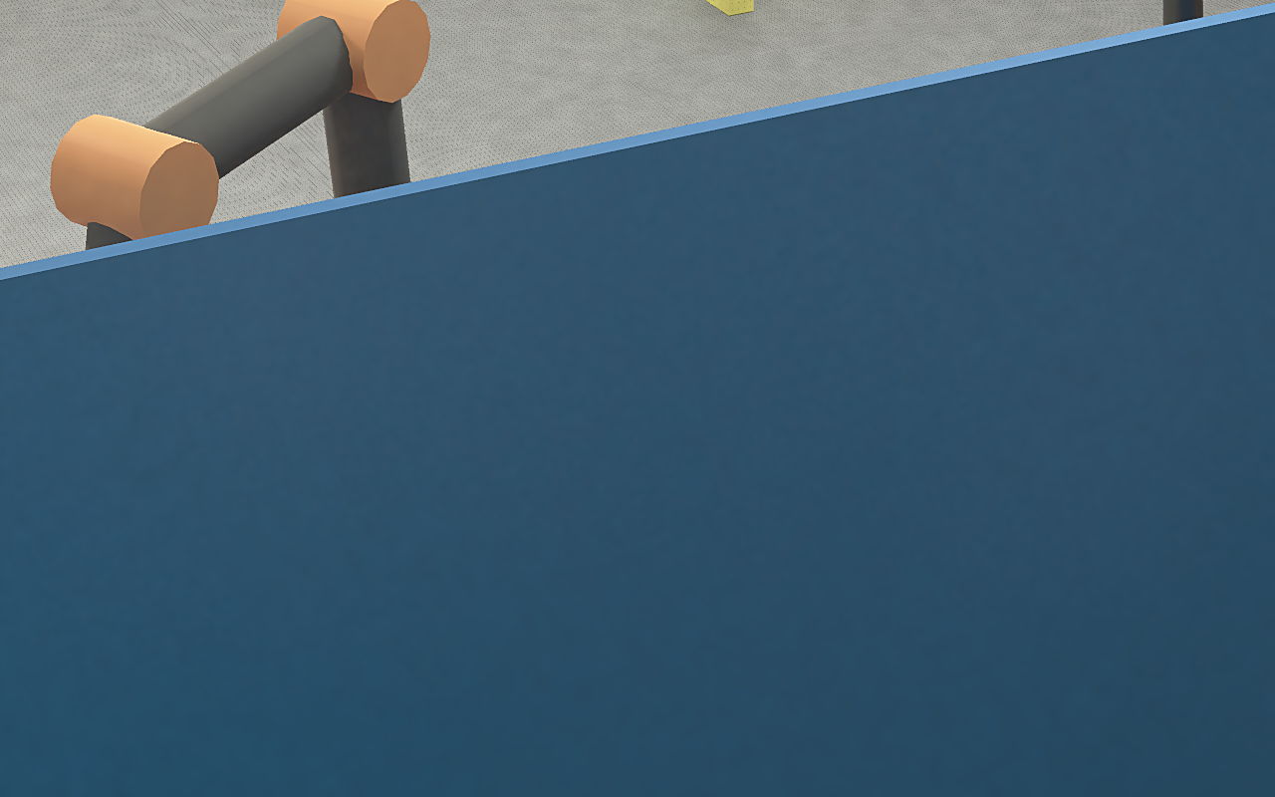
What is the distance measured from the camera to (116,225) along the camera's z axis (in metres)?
2.334

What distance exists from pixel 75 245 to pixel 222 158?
264.2 cm

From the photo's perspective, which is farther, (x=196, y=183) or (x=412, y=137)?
(x=412, y=137)

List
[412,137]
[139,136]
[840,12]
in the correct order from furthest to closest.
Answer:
[840,12] → [412,137] → [139,136]

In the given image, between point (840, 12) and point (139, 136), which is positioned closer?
point (139, 136)

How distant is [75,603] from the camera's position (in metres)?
2.184

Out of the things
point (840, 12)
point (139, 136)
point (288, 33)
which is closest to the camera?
point (139, 136)

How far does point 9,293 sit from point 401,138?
2.126ft

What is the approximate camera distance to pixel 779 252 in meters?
2.355

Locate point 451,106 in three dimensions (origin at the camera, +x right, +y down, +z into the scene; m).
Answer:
(-0.378, -0.595, 5.517)

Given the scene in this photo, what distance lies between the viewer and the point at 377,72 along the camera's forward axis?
8.285 ft

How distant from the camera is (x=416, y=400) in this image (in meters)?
2.250

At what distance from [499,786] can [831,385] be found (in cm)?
47.5

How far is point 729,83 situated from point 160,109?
1167 mm

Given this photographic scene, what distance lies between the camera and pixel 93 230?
2356 mm

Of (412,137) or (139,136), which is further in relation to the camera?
(412,137)

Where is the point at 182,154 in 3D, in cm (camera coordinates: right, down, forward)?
(-39.1, -20.9, 232.9)

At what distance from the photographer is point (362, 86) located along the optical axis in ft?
8.283

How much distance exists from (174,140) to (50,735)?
51.5 centimetres

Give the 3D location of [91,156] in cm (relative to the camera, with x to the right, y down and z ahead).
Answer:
(-47.1, -20.8, 233.4)

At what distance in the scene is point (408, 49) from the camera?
8.385 feet

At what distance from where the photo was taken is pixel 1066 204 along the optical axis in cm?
248.2

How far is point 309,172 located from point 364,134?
268.2cm
